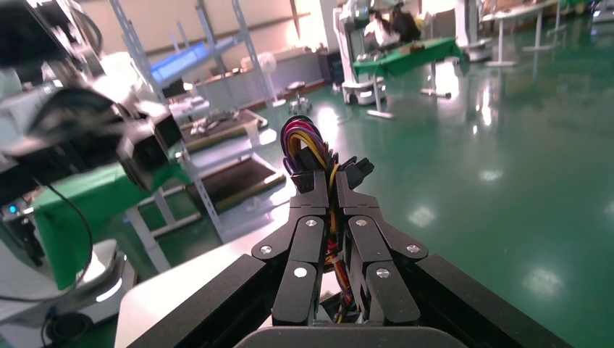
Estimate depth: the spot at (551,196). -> Maybe 192.6 cm.
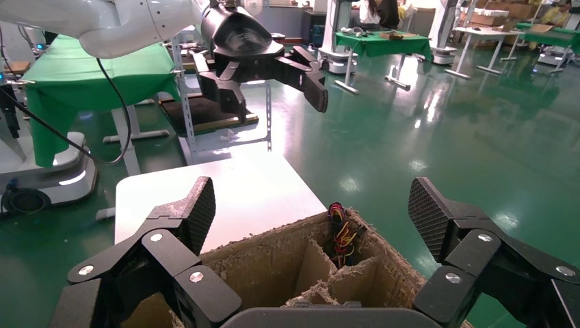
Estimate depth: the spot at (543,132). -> Maybe 344.4 cm.
